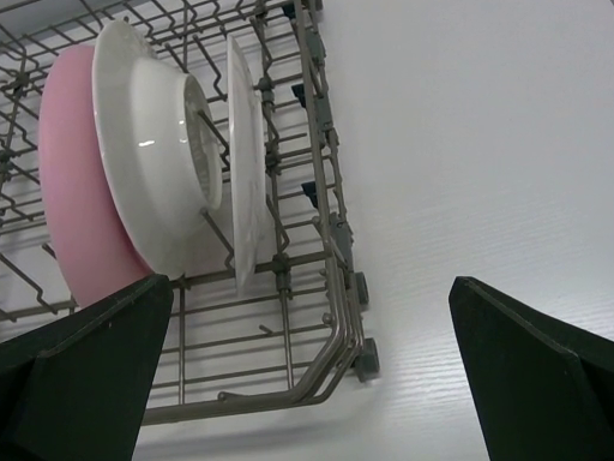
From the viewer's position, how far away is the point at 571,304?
34.4 cm

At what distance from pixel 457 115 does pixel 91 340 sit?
0.398 meters

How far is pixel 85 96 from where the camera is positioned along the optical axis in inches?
10.87

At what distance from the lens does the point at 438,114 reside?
0.434 meters

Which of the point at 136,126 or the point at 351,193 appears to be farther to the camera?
the point at 351,193

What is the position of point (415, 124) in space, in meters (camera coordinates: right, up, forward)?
(0.101, 0.099, 0.436)

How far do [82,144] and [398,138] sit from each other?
0.895 ft

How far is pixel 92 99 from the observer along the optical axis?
0.264 meters

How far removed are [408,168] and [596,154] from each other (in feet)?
0.507

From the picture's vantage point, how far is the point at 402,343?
0.364 metres

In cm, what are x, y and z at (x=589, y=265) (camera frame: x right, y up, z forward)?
(21.4, -2.7, 35.1)

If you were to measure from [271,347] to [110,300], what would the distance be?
28.2 centimetres

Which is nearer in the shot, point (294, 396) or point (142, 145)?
point (294, 396)

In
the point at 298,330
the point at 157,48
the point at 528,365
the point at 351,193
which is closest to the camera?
the point at 528,365

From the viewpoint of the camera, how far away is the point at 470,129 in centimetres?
42.0

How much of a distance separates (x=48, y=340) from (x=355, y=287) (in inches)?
10.54

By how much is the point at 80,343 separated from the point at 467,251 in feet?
1.092

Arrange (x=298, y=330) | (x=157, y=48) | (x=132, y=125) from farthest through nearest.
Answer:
(x=157, y=48) → (x=298, y=330) → (x=132, y=125)

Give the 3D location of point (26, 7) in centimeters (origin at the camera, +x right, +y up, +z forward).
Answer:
(-38.4, 30.5, 63.9)

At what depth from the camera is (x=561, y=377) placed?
8.4 cm

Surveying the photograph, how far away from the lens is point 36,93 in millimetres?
581

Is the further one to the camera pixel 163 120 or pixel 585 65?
pixel 585 65

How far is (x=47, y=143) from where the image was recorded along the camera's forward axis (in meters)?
0.268
